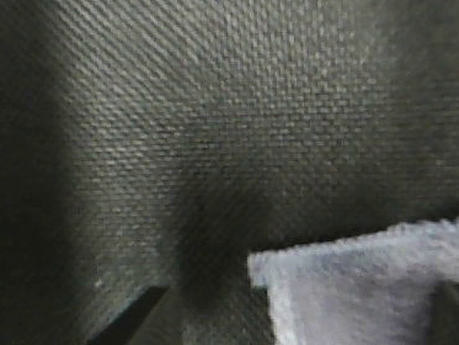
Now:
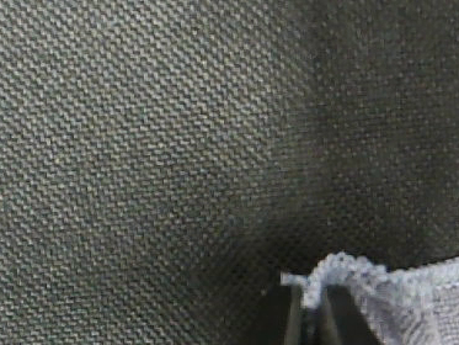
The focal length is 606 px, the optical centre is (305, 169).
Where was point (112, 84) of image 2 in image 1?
out of view
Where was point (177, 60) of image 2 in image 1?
out of view
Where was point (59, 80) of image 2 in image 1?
out of view
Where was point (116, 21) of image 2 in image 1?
out of view
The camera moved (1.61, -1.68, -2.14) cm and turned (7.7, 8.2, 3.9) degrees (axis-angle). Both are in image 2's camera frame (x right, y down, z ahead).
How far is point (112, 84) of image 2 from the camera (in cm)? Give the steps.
Match in image 1: out of view, so can't triangulate
Depth ≈ 13.9 cm
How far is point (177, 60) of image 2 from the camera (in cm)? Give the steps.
Match in image 1: out of view, so can't triangulate
Depth ≈ 13.9 cm
